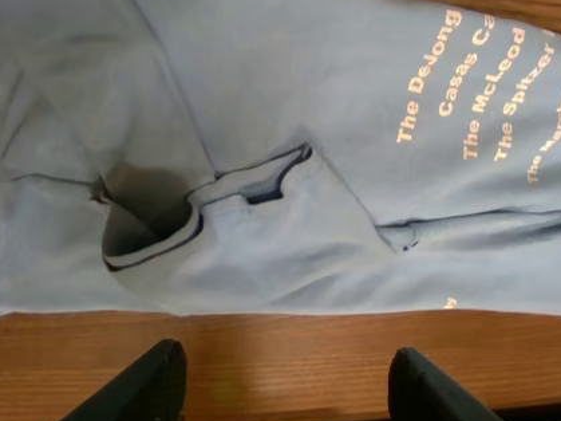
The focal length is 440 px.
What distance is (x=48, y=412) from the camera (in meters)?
0.311

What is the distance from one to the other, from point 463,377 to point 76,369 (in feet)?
0.986

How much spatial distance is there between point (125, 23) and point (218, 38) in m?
0.041

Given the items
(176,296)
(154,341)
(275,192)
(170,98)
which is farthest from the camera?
(154,341)

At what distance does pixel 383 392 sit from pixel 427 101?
243 mm

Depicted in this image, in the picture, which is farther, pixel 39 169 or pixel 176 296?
pixel 176 296

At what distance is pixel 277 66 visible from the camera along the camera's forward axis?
8.31 inches

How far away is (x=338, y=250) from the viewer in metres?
0.268

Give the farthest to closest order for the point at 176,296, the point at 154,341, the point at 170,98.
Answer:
1. the point at 154,341
2. the point at 176,296
3. the point at 170,98

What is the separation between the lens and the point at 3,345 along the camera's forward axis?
0.902ft

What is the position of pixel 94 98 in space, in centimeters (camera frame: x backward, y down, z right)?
(-20.7, -5.3, -8.8)

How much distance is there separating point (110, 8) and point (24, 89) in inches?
2.18

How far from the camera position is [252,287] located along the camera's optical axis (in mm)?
271

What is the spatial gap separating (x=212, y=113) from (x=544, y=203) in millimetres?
217

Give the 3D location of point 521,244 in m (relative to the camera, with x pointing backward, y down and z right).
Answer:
(-0.292, 0.023, 0.165)

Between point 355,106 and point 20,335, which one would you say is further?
point 20,335

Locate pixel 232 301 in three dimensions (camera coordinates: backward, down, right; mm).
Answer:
(-269, 56, -30)

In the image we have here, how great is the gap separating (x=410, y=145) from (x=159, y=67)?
0.452 feet

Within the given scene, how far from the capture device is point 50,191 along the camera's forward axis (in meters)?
0.226

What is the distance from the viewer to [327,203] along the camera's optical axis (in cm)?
25.2

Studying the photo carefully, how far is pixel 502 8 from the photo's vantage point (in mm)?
211

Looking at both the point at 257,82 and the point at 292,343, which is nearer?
the point at 257,82

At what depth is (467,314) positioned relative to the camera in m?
0.322
